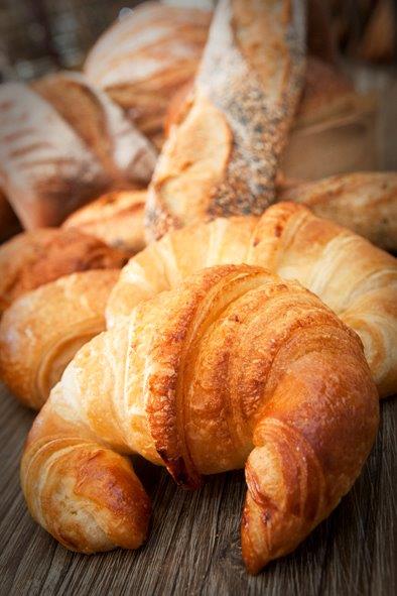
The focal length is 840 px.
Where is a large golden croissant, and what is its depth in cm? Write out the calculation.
Pixel: (206, 413)
Endpoints: (21, 471), (366, 365)
Size in the image = √((366 − 21)² + (471 − 365)²) = 361 px
Real size ≈ 14.7 cm
Depth = focal length × real size / size in the image = 840 × 14.7 / 361 = 34.2 cm
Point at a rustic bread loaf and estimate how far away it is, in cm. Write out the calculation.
Pixel: (114, 220)
Endpoints: (68, 218), (142, 221)
Size in the image = √((142 − 68)² + (221 − 218)²) = 74 px
Real size ≈ 5.1 cm
Depth = focal length × real size / size in the image = 840 × 5.1 / 74 = 57.9 cm
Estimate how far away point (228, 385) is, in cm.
34.3
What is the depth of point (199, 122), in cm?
51.9
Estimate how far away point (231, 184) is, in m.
0.494
